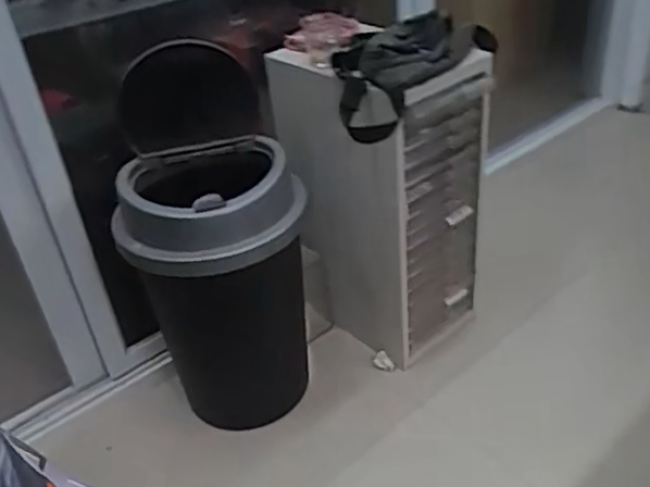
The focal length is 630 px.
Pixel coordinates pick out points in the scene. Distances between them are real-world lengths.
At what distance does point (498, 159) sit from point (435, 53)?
4.446ft

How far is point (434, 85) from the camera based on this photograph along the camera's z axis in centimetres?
120.7

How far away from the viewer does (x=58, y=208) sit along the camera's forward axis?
118.6 cm

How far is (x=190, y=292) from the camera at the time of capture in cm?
112.3

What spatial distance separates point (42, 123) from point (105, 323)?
46.2cm

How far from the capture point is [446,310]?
1.542 m

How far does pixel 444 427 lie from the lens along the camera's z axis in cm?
146.8

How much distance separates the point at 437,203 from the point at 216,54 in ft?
1.860

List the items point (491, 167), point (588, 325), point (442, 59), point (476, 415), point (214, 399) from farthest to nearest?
point (491, 167)
point (588, 325)
point (476, 415)
point (214, 399)
point (442, 59)

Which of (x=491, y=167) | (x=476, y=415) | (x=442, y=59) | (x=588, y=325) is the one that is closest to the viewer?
(x=442, y=59)

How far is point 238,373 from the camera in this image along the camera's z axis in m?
1.269

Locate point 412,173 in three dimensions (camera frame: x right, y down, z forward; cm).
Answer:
(17.7, -14.1, 128.0)

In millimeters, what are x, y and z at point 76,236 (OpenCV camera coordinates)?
(-484, -14, 1235)

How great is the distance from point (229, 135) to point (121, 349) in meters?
0.548

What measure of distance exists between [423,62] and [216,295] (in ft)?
1.887

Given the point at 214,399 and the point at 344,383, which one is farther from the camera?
the point at 344,383

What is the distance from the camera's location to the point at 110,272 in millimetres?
1323

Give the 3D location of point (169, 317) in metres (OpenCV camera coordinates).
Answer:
(-0.297, 0.142, 1.207)

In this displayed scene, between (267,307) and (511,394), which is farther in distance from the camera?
(511,394)

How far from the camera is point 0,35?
1.011m

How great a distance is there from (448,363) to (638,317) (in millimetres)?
585

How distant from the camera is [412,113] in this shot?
117.6 centimetres
